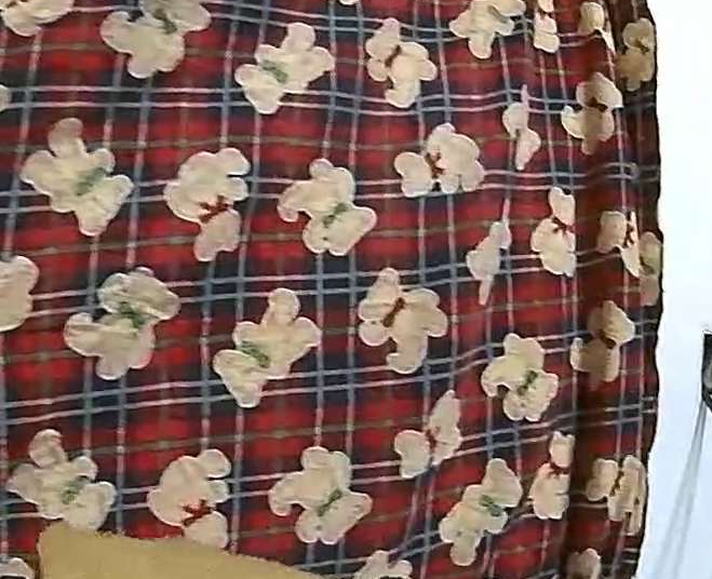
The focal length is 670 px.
At what distance from the camera does the surface at (185, 300) appear in cm?
44.5
Which is closer to where the photo was taken from, the surface at (393, 161) or the surface at (104, 546)?
surface at (104, 546)
Of the surface at (702, 445) and the surface at (249, 225), which sits deeper in the scene?
surface at (702, 445)
The surface at (116, 430) is how far from the camera in cm?
42.0
For this image, determine the depth of the surface at (427, 527). [cm]
51.3
Estimate the distance that separates the surface at (249, 225) and the surface at (104, 546). [cm]
38.6
Measure the straight-line distance from the surface at (185, 300) to the surface at (393, 161). [cm]
20.2
How distant is the surface at (702, 445) from the surface at (116, 430) in cm?
62.4
